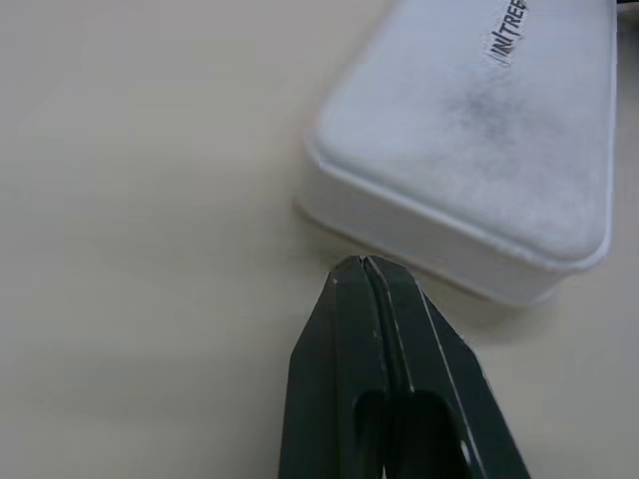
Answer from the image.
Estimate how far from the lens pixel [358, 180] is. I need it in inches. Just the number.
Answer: 3.8
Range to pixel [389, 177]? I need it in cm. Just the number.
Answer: 9.4
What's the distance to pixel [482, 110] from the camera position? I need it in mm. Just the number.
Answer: 108
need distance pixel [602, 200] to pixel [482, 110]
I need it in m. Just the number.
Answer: 0.038
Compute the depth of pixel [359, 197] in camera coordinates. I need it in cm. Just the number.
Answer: 9.9
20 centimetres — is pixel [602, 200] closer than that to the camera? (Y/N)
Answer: Y
